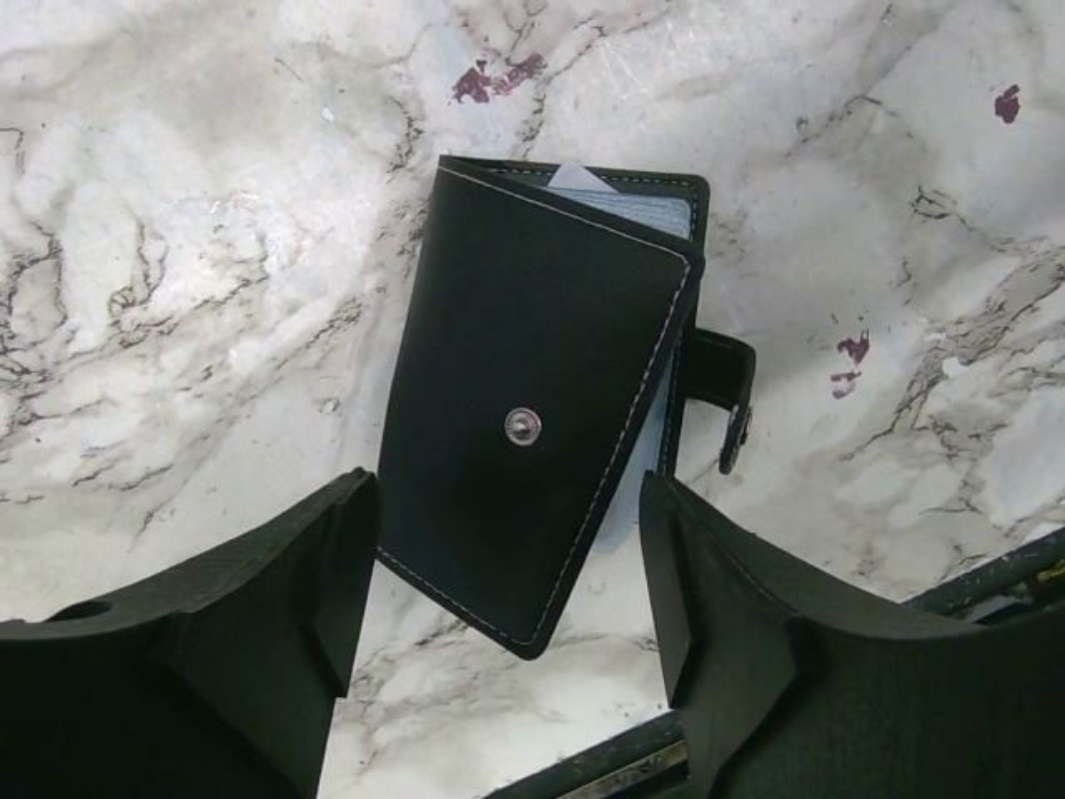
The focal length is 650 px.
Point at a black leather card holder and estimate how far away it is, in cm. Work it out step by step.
Position in the image: (553, 307)
Edges: (485, 632), (574, 200)
Span in pixels = √((574 − 485)² + (632 − 200)²) = 441 px
Physical span ≈ 10.8 cm
Depth = focal length × physical span / span in pixels = 650 × 10.8 / 441 = 15.9 cm
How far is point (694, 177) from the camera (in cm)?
18.3
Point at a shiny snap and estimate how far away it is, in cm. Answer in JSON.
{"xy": [523, 425], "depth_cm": 15.3}
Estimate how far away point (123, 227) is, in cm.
17.6
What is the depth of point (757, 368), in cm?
20.0
